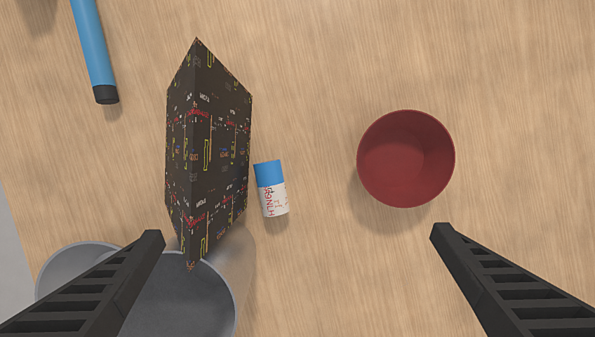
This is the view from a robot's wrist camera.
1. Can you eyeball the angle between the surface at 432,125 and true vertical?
About 22 degrees.
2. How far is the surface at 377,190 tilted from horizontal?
About 64 degrees.
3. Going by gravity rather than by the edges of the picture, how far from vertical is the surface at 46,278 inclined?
About 25 degrees.
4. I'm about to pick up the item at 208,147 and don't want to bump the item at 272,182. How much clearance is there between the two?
About 0.6 cm.
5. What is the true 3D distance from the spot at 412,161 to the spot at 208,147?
About 19.1 cm.
